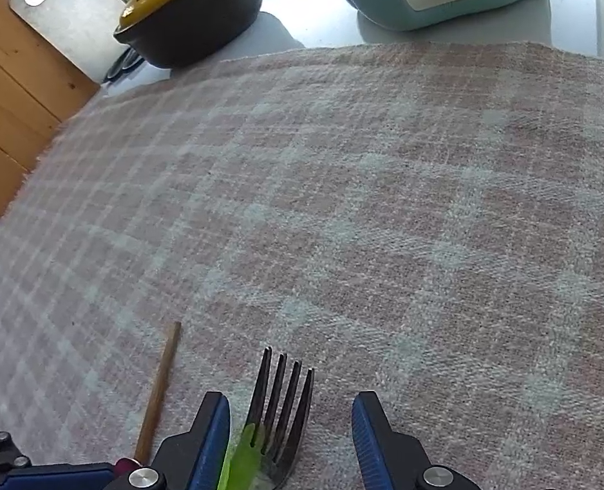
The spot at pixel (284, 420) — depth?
around 12.8 cm
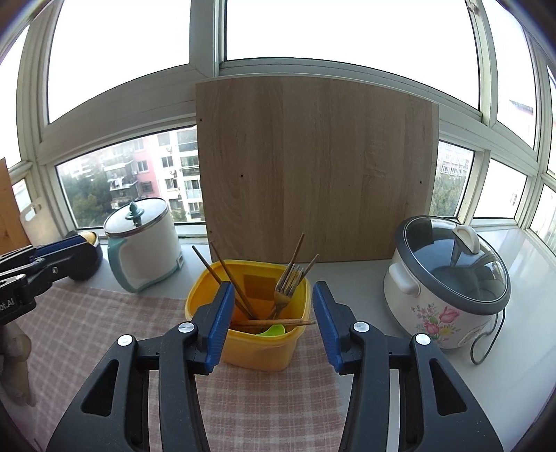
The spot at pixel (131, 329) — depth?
around 32.5 cm
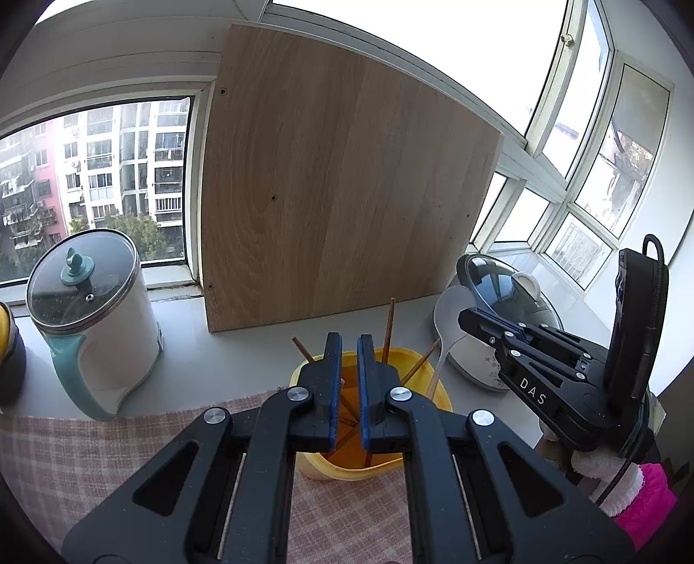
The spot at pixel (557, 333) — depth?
around 16.5 cm
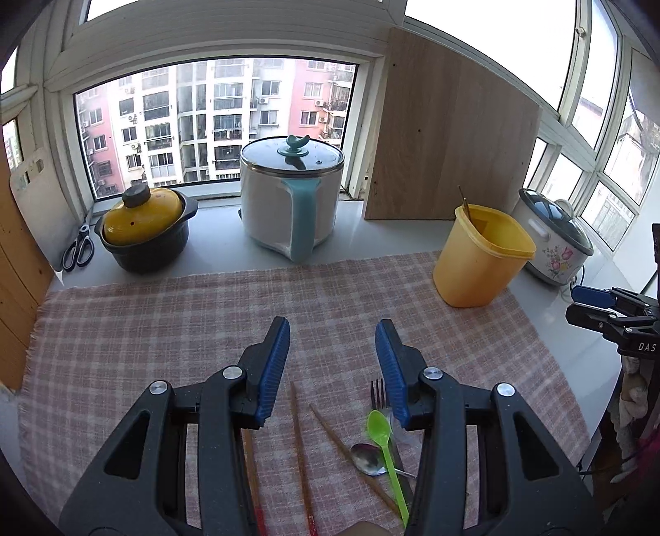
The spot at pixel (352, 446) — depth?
around 20.8 cm
